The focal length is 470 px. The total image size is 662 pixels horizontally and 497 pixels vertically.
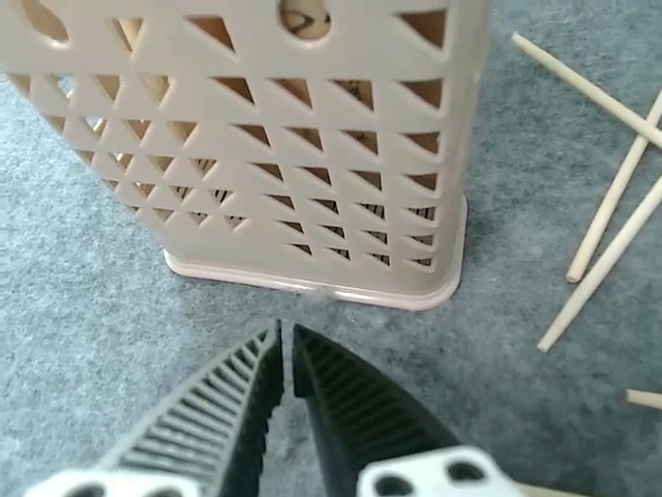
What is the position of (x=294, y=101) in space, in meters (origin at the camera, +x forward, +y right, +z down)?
(0.118, -0.009, -0.037)

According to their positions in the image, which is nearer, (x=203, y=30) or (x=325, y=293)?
(x=203, y=30)

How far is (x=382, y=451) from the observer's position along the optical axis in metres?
0.082

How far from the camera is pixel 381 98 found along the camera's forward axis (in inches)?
4.34

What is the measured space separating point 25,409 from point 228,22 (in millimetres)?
194

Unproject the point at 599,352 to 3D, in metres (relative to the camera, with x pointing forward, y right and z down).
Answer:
(0.176, 0.101, 0.038)

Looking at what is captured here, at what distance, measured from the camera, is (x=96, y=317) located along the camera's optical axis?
0.225 m

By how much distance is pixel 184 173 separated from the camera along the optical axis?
157 mm

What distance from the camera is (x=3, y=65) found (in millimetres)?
131

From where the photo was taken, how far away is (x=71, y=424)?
199 mm

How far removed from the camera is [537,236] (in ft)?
0.677

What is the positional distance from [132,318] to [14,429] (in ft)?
0.216

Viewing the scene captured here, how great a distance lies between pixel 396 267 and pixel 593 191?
10.6cm

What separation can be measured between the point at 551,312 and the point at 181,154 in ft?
0.498

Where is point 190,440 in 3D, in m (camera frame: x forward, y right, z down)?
(0.086, -0.026, 0.035)

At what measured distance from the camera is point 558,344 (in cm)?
18.0

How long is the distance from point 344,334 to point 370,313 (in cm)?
1.5

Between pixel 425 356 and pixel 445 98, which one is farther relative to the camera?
pixel 425 356

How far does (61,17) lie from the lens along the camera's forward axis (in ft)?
0.366

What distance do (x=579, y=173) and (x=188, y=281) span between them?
0.193 metres

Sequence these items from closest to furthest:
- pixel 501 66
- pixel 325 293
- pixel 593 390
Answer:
pixel 593 390
pixel 325 293
pixel 501 66

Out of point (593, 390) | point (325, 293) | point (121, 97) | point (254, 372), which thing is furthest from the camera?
point (325, 293)

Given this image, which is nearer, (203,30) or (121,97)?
(203,30)
